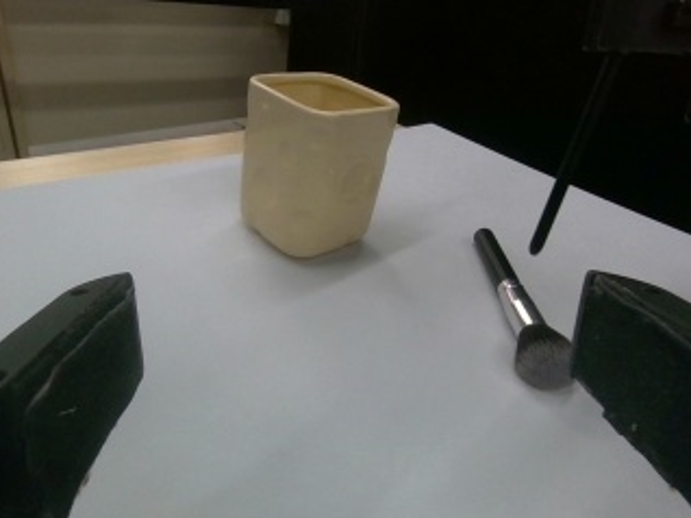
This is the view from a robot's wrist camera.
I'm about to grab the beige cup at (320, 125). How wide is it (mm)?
95 millimeters, roughly.
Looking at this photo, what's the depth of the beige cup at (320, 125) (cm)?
27.5 centimeters.
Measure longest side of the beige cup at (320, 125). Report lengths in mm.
My estimate is 134 millimeters.
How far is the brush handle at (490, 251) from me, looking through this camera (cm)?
That's 36.4 centimeters.
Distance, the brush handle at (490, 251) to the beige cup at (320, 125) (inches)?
Close to 6.9 inches.
